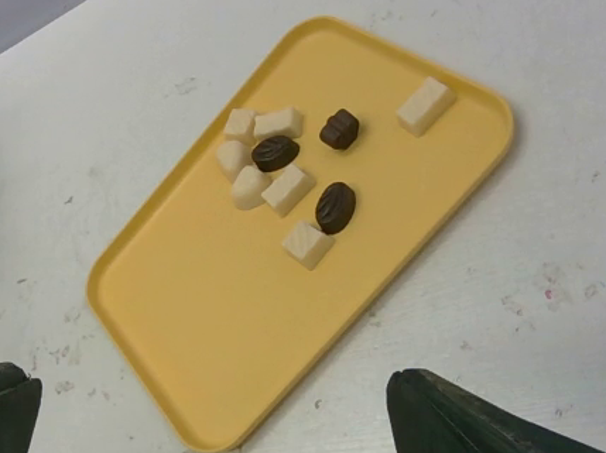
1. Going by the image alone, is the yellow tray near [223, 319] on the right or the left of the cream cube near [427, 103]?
Left
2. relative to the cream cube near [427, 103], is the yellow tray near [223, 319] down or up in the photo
Down
